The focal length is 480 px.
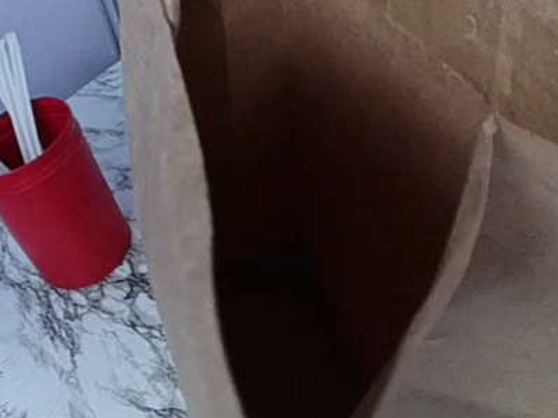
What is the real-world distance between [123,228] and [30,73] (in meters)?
0.388

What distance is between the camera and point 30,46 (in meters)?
0.642

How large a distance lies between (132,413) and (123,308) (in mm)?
104

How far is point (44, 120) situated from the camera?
400 millimetres

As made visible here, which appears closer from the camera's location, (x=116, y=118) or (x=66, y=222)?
(x=66, y=222)

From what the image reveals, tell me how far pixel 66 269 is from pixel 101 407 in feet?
0.442

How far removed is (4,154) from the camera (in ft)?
1.315

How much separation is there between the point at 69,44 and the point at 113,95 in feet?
0.481

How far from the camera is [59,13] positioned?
664 millimetres

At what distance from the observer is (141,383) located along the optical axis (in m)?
0.360

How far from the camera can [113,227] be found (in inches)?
17.05

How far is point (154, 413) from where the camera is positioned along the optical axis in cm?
34.2

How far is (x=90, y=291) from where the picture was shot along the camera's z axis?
0.428 meters

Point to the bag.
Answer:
(325, 178)

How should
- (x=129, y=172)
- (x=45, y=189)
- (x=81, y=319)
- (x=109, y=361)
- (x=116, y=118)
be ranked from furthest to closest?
(x=116, y=118) > (x=129, y=172) > (x=81, y=319) > (x=109, y=361) > (x=45, y=189)

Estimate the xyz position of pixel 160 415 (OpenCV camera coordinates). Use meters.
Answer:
(-0.088, 0.159, 0.339)

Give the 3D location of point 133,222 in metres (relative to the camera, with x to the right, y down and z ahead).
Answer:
(-0.150, 0.014, 0.485)

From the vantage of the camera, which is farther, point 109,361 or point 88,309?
point 88,309
